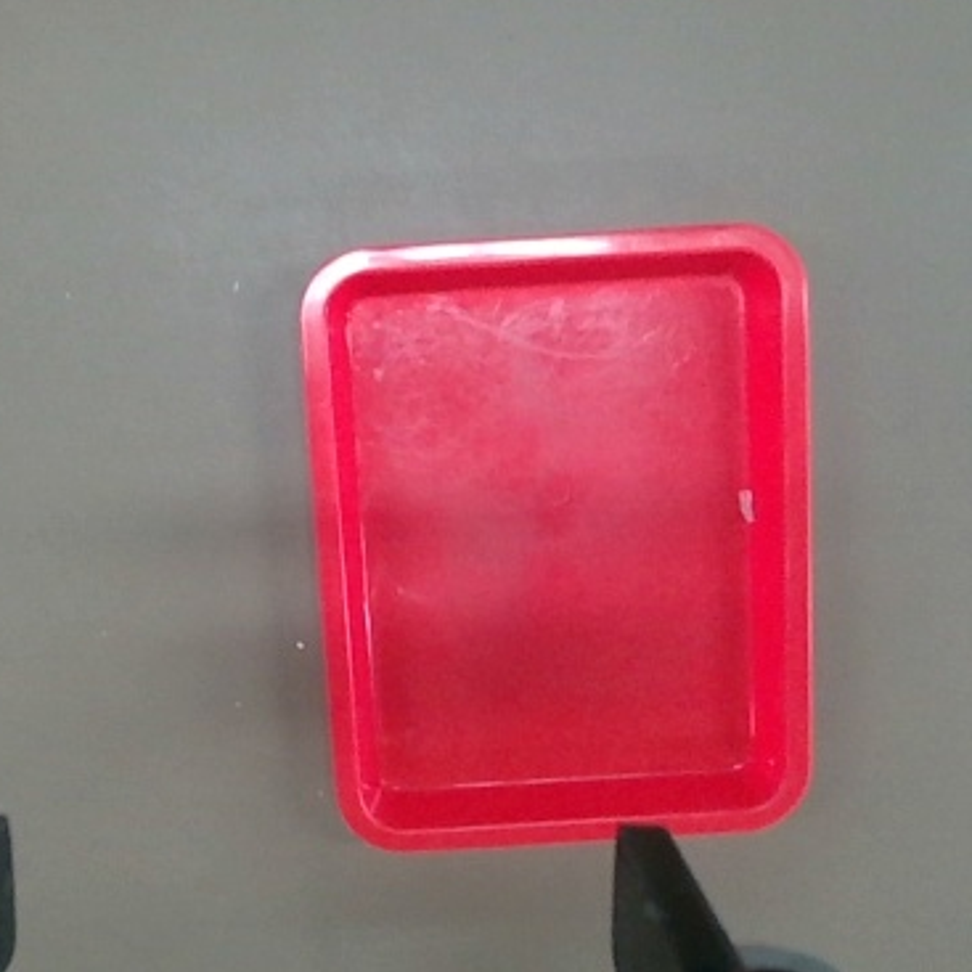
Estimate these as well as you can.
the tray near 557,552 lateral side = right
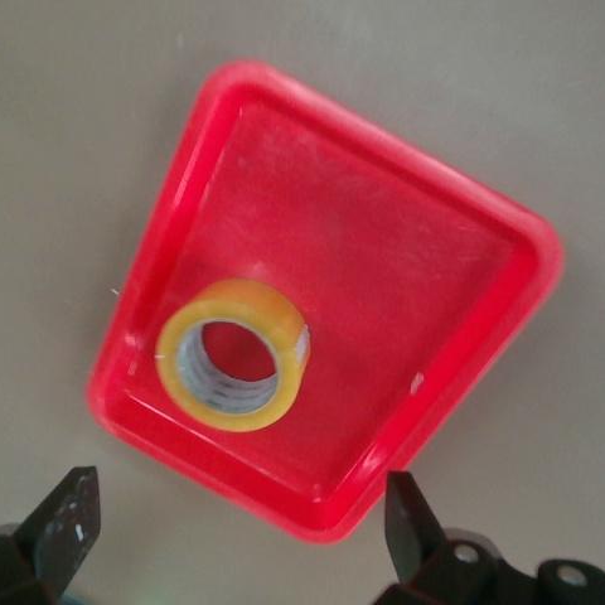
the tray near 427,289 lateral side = right
